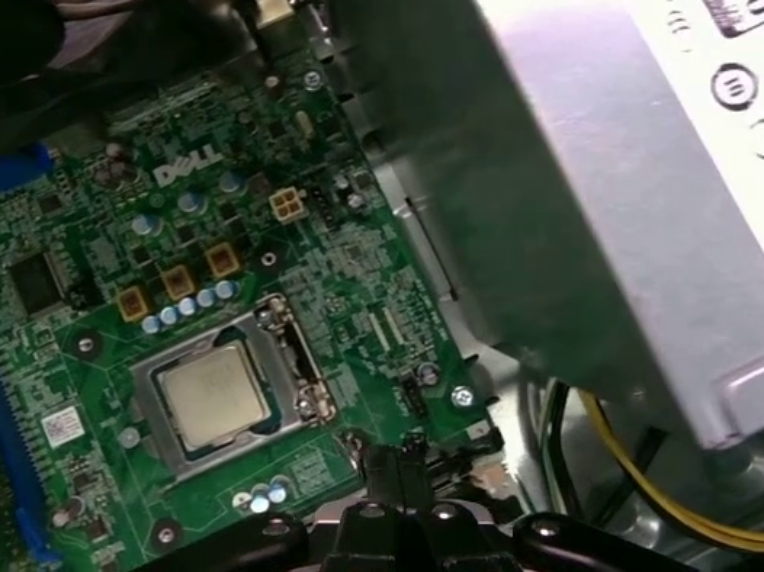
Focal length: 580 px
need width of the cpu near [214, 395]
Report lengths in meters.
0.032 meters
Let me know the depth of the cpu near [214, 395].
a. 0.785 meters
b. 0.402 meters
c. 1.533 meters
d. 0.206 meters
d
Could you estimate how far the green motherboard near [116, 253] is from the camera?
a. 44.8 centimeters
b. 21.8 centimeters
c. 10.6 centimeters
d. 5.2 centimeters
b
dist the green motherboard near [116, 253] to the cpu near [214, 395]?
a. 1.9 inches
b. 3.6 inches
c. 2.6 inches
c
